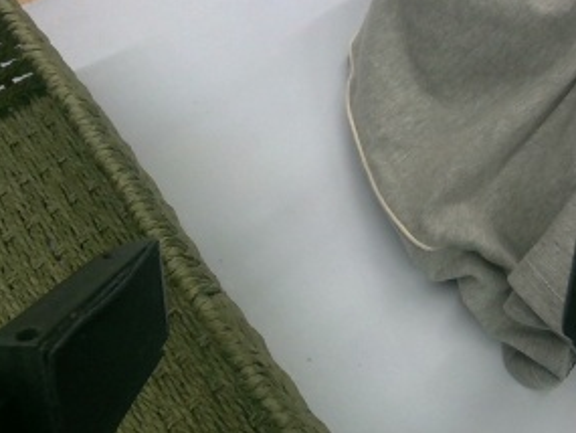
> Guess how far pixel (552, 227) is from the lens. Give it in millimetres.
About 177mm
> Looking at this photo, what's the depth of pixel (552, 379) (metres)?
About 0.210m
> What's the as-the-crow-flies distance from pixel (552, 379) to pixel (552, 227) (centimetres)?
About 8.8cm
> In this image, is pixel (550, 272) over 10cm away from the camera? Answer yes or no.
Yes
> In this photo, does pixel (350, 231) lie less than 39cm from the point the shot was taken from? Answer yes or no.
Yes
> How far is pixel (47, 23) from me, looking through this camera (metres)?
About 0.335m
